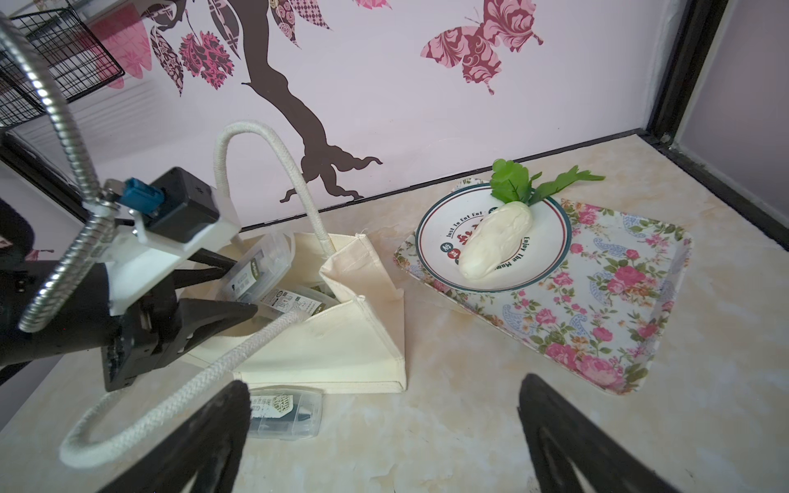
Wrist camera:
[request] Looking down from my wrist, is the white bracket off to my left?
[reply] yes
[request] Sideways, where's the blue plug compared to the fingertips, in inches? Tell me briefly.
[reply] Should be 5.3 in to the left.
[request] camera view, up or down, to get the fingers pointed at the blue plug
Answer in a sentence.
[reply] It has to go up to point at the blue plug.
